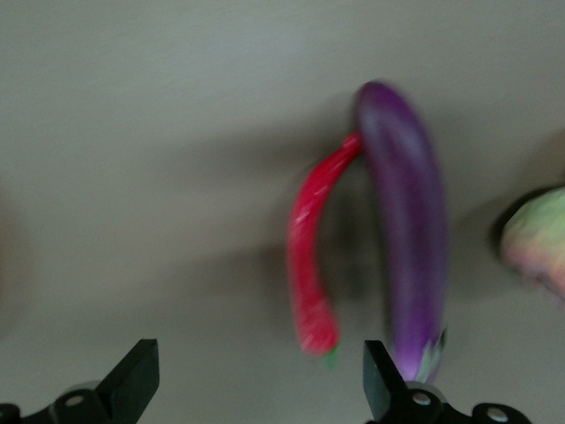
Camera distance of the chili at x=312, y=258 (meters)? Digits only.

0.24

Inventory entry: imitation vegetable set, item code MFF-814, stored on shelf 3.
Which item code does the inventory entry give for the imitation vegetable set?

The item code is MFF-814.

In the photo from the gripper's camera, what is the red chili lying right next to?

A purple eggplant

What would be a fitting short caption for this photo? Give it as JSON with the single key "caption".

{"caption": "A red chili and a purple eggplant on a pale surface in front of a black gripper"}

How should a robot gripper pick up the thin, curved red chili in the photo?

Gently, around its middle

